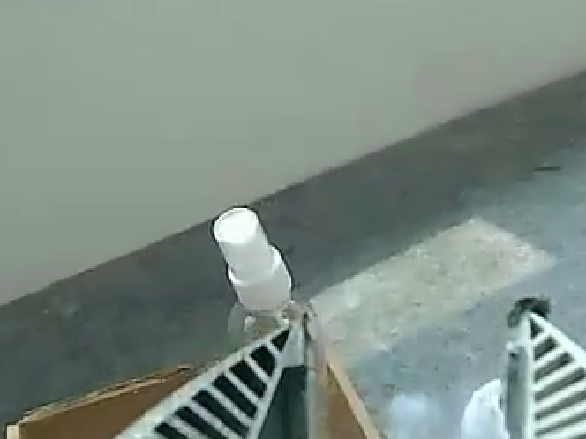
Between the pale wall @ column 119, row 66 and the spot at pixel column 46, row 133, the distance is 2.3 inches.
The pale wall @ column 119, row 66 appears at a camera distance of 19.0 inches.
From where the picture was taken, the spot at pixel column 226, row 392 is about 4.5 inches away.
